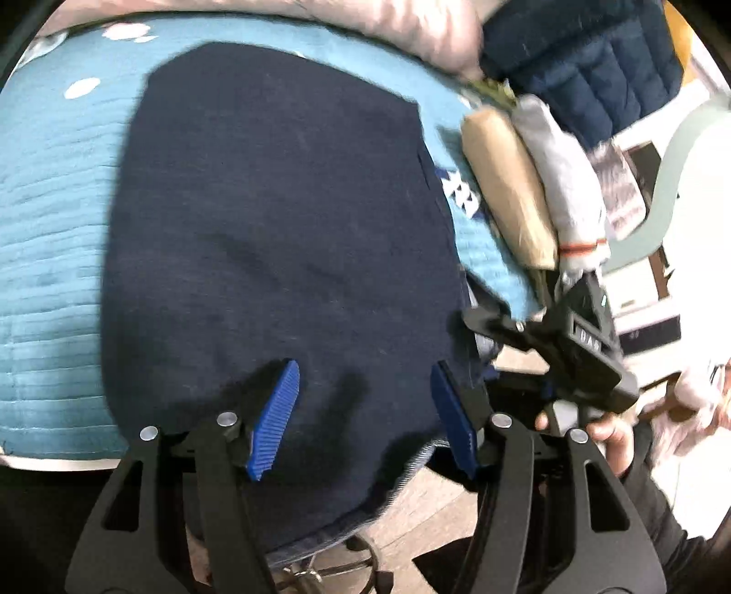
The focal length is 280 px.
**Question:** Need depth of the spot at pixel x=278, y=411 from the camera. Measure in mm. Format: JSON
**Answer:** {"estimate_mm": 92}

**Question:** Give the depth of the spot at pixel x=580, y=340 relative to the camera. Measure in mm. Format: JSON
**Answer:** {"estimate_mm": 128}

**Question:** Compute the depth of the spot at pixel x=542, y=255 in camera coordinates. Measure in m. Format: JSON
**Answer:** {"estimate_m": 0.280}

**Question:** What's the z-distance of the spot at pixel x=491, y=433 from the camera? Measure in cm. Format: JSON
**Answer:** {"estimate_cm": 7.1}

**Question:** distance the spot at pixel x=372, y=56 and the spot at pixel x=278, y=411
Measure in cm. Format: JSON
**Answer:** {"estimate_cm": 52.7}

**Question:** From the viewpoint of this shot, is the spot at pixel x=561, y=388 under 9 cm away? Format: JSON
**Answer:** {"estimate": false}

